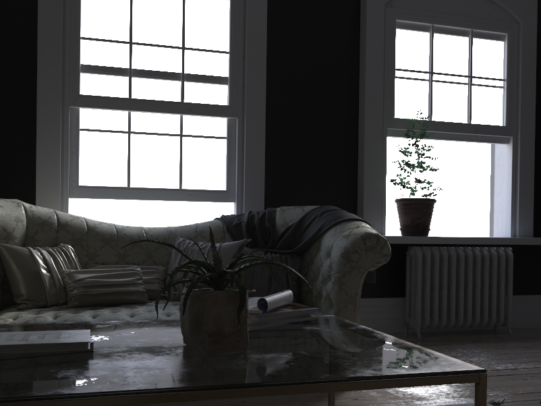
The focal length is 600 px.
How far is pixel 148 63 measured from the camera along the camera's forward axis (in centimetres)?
497

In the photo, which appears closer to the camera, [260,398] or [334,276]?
[260,398]

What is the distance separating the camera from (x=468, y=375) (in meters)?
1.62

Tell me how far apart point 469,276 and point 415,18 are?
2439 mm

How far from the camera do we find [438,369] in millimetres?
1627

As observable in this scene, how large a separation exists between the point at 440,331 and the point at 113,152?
3.43 meters

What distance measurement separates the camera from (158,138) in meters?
5.02

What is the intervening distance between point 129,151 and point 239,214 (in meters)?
1.09

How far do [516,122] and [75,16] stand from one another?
4.19 m

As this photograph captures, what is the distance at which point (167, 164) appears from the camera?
16.5 feet

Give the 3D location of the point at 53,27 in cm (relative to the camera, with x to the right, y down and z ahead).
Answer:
(-168, -136, 472)

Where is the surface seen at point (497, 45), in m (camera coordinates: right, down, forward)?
(2.22, -1.53, 5.95)

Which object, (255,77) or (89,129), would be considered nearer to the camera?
(89,129)

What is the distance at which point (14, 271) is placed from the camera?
3645mm

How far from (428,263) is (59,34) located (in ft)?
11.8

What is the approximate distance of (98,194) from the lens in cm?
484

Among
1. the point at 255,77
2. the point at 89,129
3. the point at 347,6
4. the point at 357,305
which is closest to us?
the point at 357,305

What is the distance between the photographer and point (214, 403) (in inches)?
125

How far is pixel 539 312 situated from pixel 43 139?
4.99 m

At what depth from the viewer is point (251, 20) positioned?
518 cm

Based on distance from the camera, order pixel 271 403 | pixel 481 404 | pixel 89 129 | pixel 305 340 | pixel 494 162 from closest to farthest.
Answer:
pixel 481 404 → pixel 305 340 → pixel 271 403 → pixel 89 129 → pixel 494 162

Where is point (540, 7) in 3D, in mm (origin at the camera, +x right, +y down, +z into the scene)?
(2743, -1984, 6216)

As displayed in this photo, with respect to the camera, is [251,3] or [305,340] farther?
[251,3]
